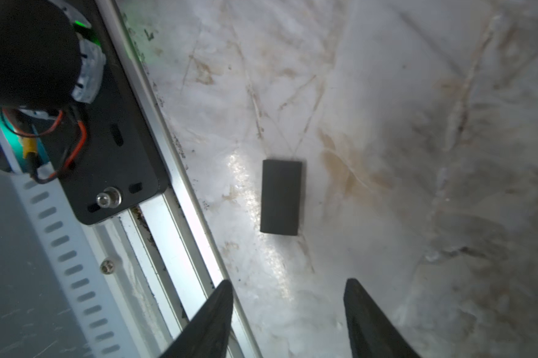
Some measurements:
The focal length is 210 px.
How far must the fingertips go to be at the dark rectangular eraser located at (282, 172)? Reply in plain English.
=> roughly 6.1 cm
